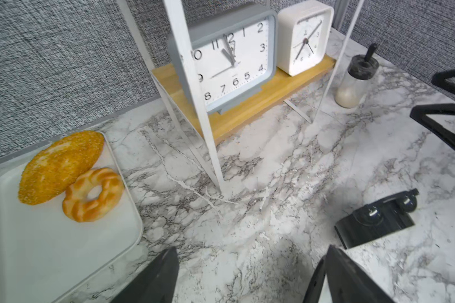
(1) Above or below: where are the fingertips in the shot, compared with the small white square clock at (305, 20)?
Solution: The fingertips appear below the small white square clock at (305, 20) in the shot.
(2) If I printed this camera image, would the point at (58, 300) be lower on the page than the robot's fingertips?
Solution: Yes.
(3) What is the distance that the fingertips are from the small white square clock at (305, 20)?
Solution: The Euclidean distance from the gripper fingertips to the small white square clock at (305, 20) is 29.7 centimeters.
